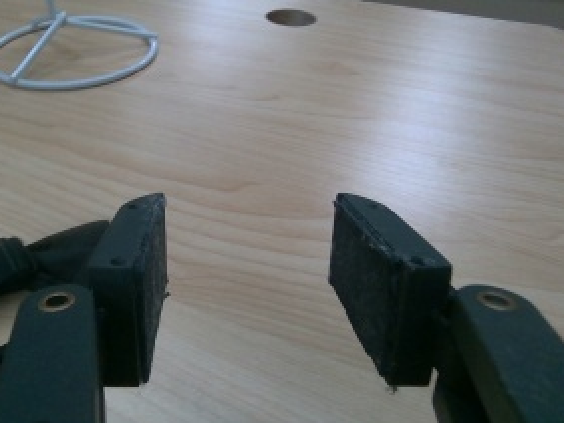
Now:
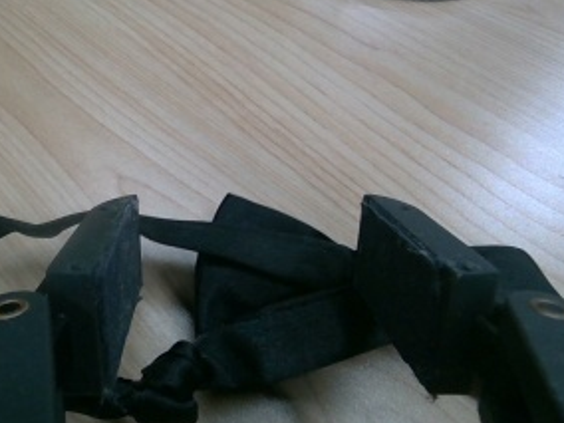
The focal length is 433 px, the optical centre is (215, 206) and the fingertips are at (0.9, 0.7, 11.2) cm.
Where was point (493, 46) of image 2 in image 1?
[139, 104]
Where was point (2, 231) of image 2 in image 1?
out of view
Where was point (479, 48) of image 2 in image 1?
[128, 108]
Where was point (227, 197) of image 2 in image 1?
out of view
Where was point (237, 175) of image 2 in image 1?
out of view
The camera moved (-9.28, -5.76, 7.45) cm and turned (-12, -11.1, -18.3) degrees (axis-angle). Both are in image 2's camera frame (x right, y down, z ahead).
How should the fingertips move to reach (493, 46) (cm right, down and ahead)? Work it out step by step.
Same point in image 1: (139, 104)
Lens distortion: small
Corrected for the turn = (139, 104) rotated by (12, 11.1, 18.3) degrees = (273, -3)
Disparity in x = 273 - 493 = -220 px
Pixels from centre = 273 - 215 = 58 px
Depth = (focal length * move right - pixels from centre * move ahead) / disparity = (433 * (-9.28) - 58 * 7.45) / (-220) = (-4018.24 - 432.1) / (-220) = -4450.34 / (-220) = 20.2 cm
Right of the camera = (x - centre x) * depth / focal length = (493 - 215) * 20.2 / 433 = 13.0 cm
Down from the camera = (y - centre y) * depth / focal length = (46 - 206) * 20.2 / 433 = -7.5 cm
Offset = (right, down, depth) - fingertips = (13.0, -7.5, 20.2) - (0.9, 0.7, 11.2) = (12.1, -8.2, 9.0) cm
If I closed now, would that point be between the fingertips? no
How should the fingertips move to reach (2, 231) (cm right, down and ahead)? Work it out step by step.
Same point in image 1: out of view, so can't triangulate
Estimated depth: about 11.6 cm
Right of the camera = (x - centre x) * depth / focal length = (2 - 215) * 11.6 / 433 = -5.7 cm
Down from the camera = (y - centre y) * depth / focal length = (231 - 206) * 11.6 / 433 = 0.7 cm
Offset = (right, down, depth) - fingertips = (-5.7, 0.7, 11.6) - (0.9, 0.7, 11.2) = (-6.6, 0.0, 0.4) cm
If I closed now, would that point be between the fingertips? no
